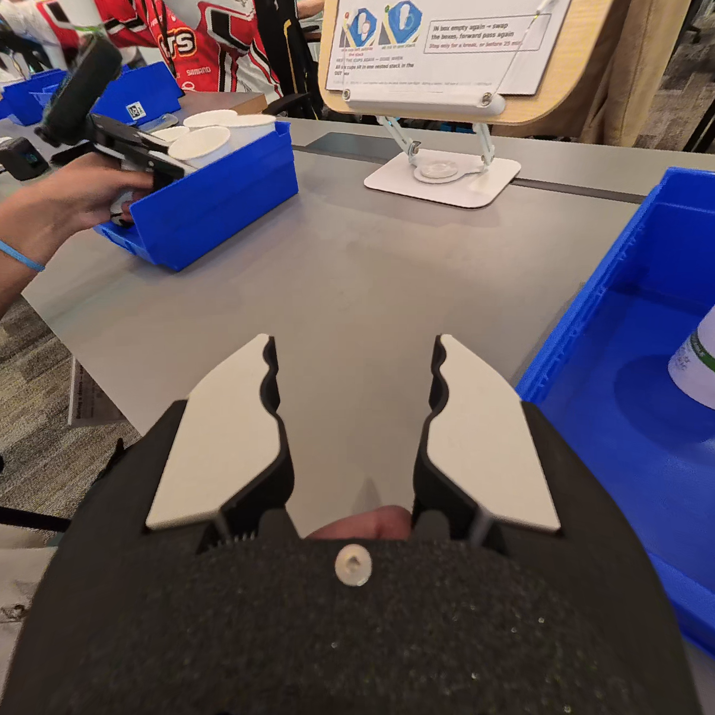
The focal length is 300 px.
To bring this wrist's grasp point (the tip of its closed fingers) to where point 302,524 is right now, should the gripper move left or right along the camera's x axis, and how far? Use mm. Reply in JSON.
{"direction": "left", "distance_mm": 39}

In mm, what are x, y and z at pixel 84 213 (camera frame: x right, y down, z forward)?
(-352, -186, 387)

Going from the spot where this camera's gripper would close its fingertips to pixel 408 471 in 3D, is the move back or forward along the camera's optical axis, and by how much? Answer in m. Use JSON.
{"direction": "forward", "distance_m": 0.084}

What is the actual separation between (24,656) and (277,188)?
57.6 centimetres

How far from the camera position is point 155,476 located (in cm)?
6.7

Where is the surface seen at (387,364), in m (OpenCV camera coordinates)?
(0.029, 0.007, 0.290)

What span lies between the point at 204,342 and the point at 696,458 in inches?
17.21

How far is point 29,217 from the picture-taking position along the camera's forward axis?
1.163 feet

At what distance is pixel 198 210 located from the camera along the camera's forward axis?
418mm

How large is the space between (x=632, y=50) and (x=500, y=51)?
50.02 inches

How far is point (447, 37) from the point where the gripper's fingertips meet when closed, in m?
0.41

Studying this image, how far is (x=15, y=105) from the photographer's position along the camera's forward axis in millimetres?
1043

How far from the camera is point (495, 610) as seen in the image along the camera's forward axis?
0.146 feet

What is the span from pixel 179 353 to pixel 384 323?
23.1 centimetres

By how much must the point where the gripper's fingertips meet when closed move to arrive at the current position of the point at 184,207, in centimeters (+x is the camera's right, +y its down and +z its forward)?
(-23.0, -19.1, 25.8)

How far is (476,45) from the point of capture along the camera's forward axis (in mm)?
326

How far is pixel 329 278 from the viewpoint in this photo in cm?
38.4

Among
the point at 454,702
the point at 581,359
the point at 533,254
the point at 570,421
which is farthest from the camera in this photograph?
the point at 533,254

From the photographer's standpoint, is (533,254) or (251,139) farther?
(251,139)

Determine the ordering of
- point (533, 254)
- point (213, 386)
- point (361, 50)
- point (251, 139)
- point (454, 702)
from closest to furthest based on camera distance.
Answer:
point (454, 702)
point (213, 386)
point (533, 254)
point (361, 50)
point (251, 139)

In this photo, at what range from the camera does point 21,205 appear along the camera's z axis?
0.35 m

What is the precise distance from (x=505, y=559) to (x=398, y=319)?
28.5 centimetres

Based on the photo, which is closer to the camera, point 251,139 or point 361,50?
point 361,50

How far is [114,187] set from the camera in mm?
380

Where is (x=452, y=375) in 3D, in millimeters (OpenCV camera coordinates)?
(31, 6, 99)

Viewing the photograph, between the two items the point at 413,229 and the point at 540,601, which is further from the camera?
the point at 413,229

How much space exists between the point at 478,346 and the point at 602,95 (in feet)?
5.14
